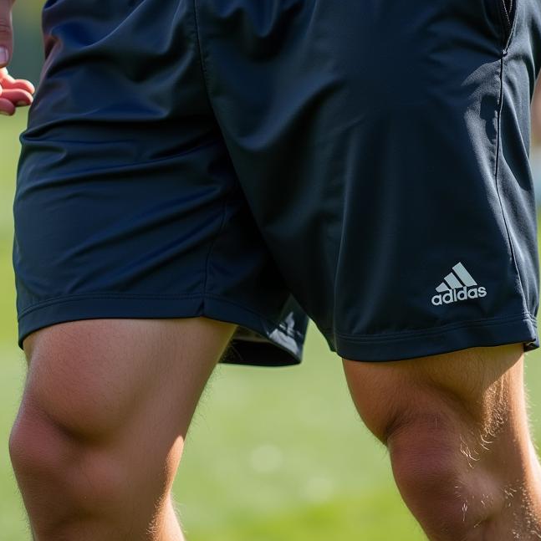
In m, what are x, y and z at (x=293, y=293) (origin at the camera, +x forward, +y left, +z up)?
(1.79, -0.03, -0.03)

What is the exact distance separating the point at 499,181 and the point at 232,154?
1.21 ft

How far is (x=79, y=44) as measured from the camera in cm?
189

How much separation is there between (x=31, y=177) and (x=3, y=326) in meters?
3.94

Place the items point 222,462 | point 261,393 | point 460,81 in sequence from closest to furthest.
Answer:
point 460,81 → point 222,462 → point 261,393

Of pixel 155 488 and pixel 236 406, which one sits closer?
pixel 155 488

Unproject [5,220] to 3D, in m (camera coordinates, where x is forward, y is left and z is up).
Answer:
(9.00, 1.88, 0.36)

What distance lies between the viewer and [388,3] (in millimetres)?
1603

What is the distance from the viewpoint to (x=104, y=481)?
5.52 feet

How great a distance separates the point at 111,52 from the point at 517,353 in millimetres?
714

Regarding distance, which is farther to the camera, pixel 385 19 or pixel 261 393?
pixel 261 393

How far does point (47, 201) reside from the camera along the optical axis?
179 centimetres

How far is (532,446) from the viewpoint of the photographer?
5.72 feet

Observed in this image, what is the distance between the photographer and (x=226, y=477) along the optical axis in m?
3.68

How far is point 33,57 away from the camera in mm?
23364

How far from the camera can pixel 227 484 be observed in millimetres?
3618

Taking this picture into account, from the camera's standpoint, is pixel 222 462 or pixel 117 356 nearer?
pixel 117 356

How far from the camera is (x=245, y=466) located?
12.4ft

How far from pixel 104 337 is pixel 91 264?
102mm

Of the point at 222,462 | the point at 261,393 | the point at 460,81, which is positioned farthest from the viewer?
the point at 261,393

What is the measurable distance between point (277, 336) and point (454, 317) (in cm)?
38

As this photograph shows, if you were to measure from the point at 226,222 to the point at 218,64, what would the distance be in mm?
222

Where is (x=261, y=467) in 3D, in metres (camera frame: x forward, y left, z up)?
(3.77, 0.03, -0.58)
